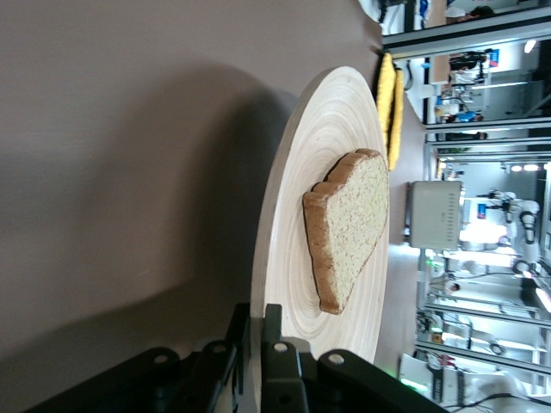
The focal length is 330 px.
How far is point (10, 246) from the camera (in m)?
0.12
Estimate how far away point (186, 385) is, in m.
0.09
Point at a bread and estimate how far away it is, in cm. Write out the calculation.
Location: (347, 206)
Edges: (345, 155), (345, 304)
Apparent size = 304 − 155 = 149 px
Physical size ≈ 13.1 cm
Distance from the camera = focal length × physical size ÷ apparent size = 330 × 13.1 ÷ 149 = 29.0 cm
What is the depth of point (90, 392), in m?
0.09
